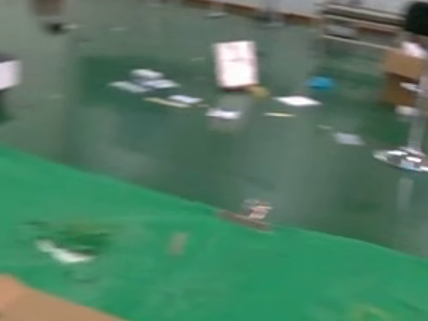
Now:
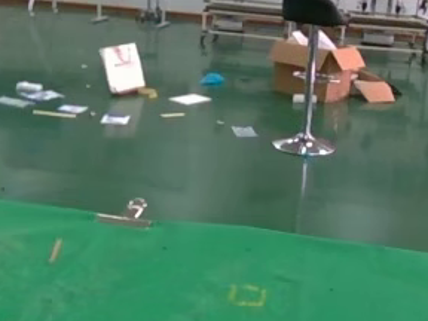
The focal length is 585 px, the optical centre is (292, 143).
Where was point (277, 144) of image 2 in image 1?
[378, 155]
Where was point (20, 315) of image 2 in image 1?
[143, 305]
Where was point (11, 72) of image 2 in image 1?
[130, 58]
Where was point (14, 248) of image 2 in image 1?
[138, 235]
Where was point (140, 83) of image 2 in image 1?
[252, 81]
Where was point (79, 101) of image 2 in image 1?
[189, 92]
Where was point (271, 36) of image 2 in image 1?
[381, 45]
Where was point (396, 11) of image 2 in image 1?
out of view
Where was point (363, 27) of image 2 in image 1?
out of view
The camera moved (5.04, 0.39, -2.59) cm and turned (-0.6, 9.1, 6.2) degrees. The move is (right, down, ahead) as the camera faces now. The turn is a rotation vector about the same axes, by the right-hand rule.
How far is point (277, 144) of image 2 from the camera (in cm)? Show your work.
In image 1: (378, 155)
Lens distortion: small
With the camera's turn undone = (378, 155) rotated by (0.6, -9.1, -6.2) degrees = (285, 145)
Shift in x = 285 - 277 = 8 px, too small to triangulate
Estimated depth ~ 330.8 cm
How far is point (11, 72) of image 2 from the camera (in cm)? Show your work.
In image 1: (130, 58)
Lens distortion: small
With the camera's turn undone = (130, 58) rotated by (0.6, -9.1, -6.2) degrees = (15, 71)
Shift in x = 15 - 11 = 4 px, too small to triangulate
Estimated depth ~ 425.1 cm
